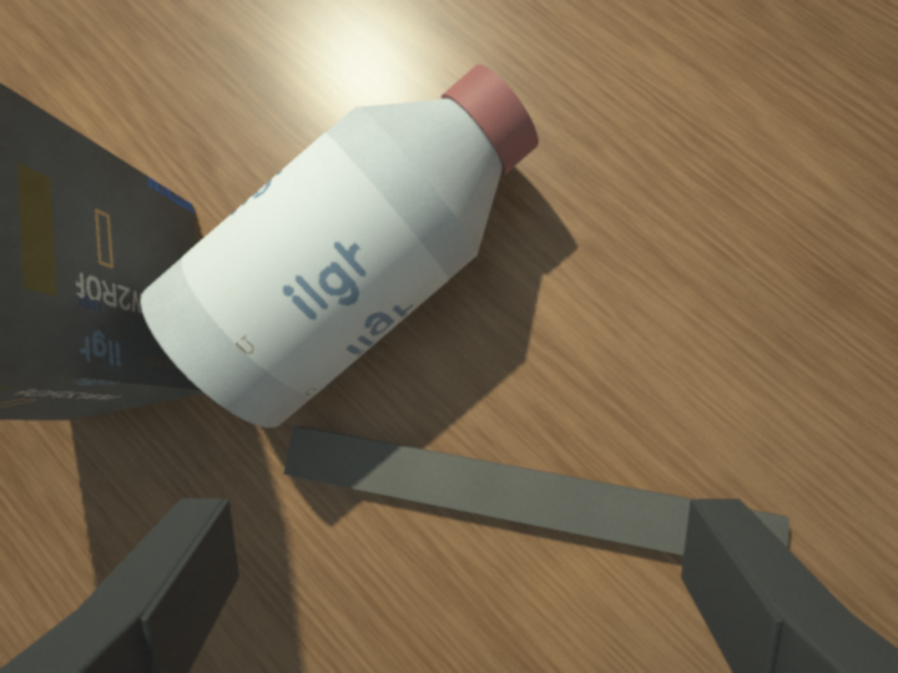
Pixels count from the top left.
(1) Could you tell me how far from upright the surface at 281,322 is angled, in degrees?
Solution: 57
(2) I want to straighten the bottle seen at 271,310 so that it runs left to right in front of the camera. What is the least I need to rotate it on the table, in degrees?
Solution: 40
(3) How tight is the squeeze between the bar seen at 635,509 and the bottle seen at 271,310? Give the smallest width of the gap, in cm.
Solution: 0.6
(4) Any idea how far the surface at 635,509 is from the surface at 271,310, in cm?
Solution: 11.9
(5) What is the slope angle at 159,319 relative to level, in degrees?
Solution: 12
